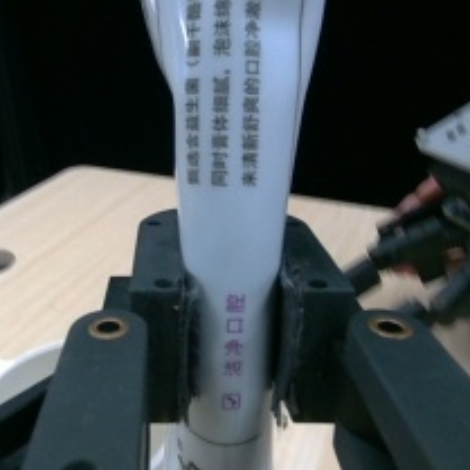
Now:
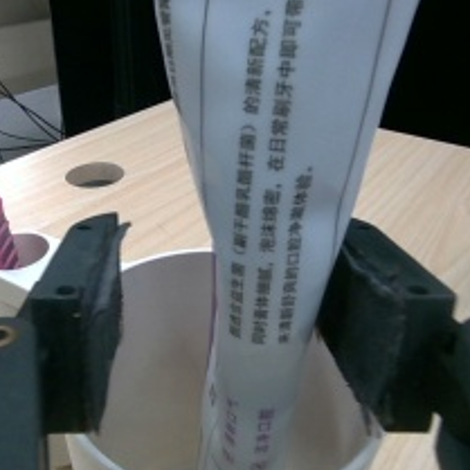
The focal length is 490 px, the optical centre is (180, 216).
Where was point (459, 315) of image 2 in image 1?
hidden
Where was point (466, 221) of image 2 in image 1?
hidden
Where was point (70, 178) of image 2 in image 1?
out of view
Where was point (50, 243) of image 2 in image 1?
out of view
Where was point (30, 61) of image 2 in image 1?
out of view
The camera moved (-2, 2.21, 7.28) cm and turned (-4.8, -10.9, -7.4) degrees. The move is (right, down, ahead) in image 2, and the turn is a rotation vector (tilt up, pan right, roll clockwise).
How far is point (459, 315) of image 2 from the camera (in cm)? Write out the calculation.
In image 1: hidden, so can't triangulate
Depth ≈ 25.9 cm
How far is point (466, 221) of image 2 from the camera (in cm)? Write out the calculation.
In image 1: hidden, so can't triangulate
Depth ≈ 33.9 cm
